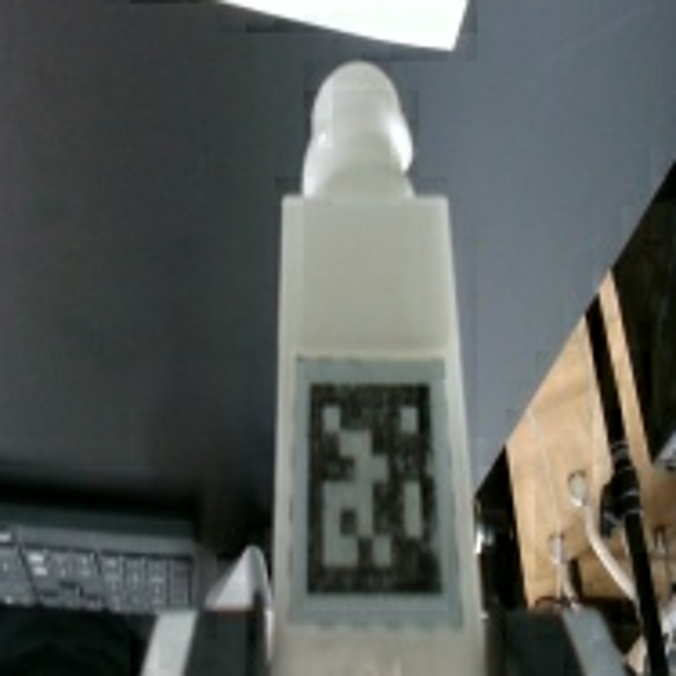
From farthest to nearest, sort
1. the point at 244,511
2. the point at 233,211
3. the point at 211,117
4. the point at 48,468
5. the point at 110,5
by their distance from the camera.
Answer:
the point at 244,511
the point at 48,468
the point at 233,211
the point at 211,117
the point at 110,5

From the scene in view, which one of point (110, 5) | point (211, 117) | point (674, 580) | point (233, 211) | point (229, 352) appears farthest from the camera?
point (674, 580)

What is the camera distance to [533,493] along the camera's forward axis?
2.310 meters

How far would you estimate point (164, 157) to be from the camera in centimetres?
28.5

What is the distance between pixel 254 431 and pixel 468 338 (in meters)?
0.161

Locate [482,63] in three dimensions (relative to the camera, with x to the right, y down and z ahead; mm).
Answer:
(67, -72, 266)

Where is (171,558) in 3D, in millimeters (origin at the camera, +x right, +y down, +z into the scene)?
(-139, 104, 477)

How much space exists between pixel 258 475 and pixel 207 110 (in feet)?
0.746

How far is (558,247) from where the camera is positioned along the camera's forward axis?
1.101 feet

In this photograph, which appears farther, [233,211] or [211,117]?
[233,211]

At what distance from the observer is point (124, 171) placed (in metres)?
0.288

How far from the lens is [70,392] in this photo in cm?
38.7

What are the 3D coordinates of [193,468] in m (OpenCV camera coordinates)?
(-0.114, 0.058, 0.450)

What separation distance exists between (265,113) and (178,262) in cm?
8.4

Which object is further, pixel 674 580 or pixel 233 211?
pixel 674 580

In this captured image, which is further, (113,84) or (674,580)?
(674,580)

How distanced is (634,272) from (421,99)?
3.770 feet

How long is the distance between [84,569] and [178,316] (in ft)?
0.687

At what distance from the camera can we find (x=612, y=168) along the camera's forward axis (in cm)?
30.6

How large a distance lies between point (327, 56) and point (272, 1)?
0.054 m

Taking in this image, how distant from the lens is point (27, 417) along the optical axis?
1.315 ft

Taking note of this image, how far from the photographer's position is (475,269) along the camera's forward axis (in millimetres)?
341

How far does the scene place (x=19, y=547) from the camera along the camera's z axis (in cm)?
45.3
